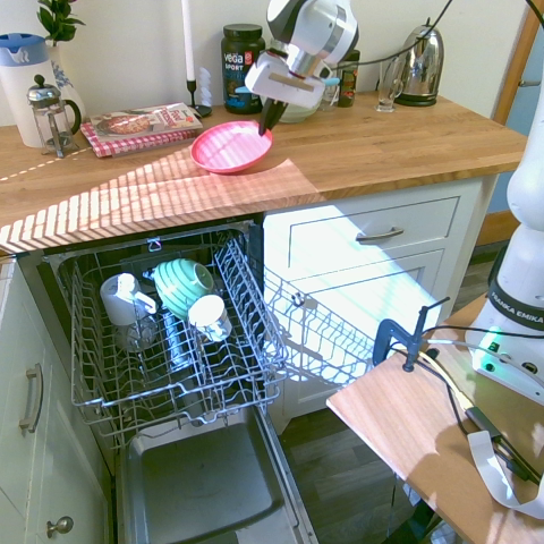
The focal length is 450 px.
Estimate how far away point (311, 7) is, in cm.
78.4
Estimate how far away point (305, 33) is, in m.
0.812
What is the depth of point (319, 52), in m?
0.854
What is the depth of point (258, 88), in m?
0.957
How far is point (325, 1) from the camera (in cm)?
80.7
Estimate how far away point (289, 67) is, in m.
0.958
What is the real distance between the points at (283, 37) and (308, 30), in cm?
4.7
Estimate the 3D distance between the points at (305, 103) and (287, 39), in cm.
23.7
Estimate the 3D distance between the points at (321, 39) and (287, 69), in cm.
14.5
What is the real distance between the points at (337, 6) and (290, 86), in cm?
20.4
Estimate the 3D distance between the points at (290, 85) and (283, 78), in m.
0.026
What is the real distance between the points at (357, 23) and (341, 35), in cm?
4.3
